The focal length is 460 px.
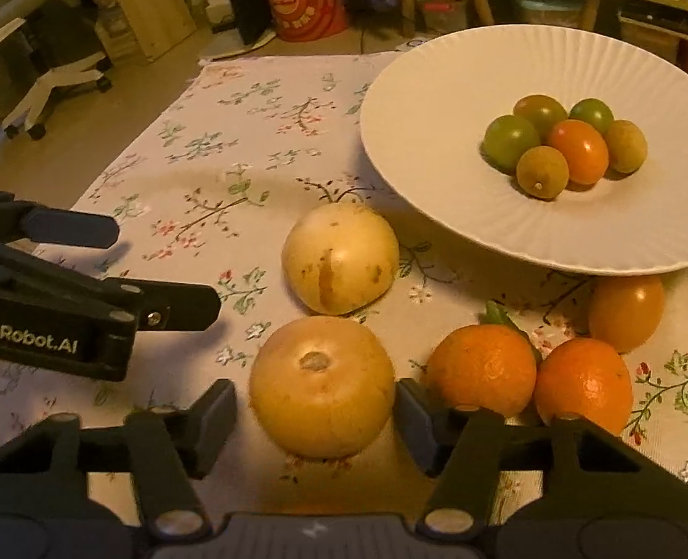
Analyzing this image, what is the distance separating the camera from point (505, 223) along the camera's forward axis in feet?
0.573

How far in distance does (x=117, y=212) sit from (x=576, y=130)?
287mm

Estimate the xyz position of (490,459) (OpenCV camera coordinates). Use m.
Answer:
(0.027, 0.033, 0.077)

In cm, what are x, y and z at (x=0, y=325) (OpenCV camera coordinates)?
(-8.7, 1.2, 9.3)

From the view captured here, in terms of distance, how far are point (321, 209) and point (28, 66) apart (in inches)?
76.39

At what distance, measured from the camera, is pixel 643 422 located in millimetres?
137

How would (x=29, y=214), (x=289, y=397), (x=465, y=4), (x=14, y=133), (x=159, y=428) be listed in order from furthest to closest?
(x=14, y=133), (x=465, y=4), (x=29, y=214), (x=289, y=397), (x=159, y=428)

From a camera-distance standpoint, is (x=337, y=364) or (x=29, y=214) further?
(x=29, y=214)

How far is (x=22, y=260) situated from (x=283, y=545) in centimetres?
11.6

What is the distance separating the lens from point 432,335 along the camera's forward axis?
187 millimetres

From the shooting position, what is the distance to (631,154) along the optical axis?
19.2 centimetres

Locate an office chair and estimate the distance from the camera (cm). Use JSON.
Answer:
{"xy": [8, 25], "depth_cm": 105.5}

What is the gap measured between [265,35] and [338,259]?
133.6cm

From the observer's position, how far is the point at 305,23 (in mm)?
1154

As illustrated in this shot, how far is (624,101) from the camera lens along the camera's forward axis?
8.80 inches

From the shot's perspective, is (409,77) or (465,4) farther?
(465,4)

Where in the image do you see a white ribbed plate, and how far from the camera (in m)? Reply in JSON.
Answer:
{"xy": [440, 68], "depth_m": 0.254}

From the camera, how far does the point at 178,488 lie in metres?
0.061

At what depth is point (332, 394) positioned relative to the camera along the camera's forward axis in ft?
0.450
